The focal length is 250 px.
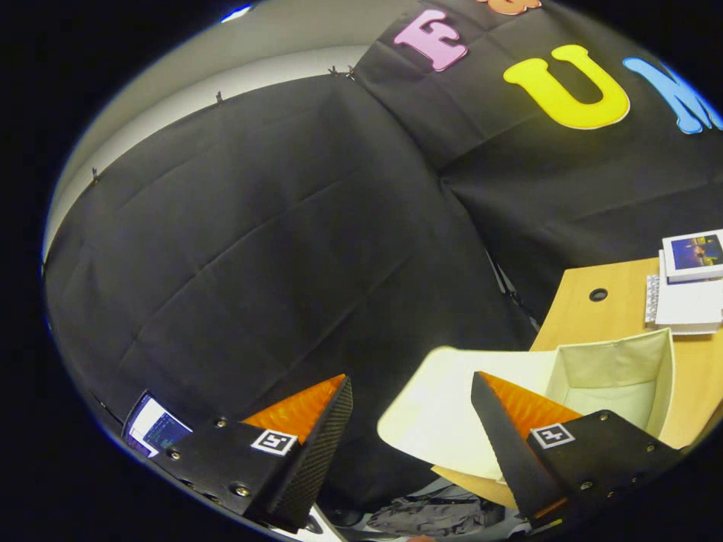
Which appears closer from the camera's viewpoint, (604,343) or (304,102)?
(604,343)

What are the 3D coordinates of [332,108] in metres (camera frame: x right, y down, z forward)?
(-0.141, -0.673, 0.727)

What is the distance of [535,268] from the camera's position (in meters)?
0.78

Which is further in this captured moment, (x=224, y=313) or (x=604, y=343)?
(x=224, y=313)

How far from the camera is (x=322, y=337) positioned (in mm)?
637

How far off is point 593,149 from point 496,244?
57.4 cm

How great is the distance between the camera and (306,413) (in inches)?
3.86

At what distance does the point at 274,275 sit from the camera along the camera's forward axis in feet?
2.02

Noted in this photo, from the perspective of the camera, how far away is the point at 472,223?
869 millimetres

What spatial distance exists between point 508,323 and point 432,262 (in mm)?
471

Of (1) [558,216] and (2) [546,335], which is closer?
(2) [546,335]

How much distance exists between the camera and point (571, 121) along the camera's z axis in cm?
36.6

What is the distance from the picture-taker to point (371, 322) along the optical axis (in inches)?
27.43

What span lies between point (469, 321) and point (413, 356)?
0.26 meters

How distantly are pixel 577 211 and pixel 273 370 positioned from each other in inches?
39.54

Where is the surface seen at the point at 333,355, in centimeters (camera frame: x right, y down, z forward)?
(-8.3, 25.8, 64.0)

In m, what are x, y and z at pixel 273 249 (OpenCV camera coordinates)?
(-0.229, -0.065, 0.623)

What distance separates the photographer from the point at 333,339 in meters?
0.65

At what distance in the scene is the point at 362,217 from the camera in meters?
0.72

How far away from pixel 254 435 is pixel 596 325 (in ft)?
2.14

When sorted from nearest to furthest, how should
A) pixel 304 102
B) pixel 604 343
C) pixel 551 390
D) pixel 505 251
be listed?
pixel 604 343, pixel 551 390, pixel 304 102, pixel 505 251

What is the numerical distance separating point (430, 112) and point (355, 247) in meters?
0.63

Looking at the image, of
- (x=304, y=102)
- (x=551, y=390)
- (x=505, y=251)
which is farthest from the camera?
(x=505, y=251)
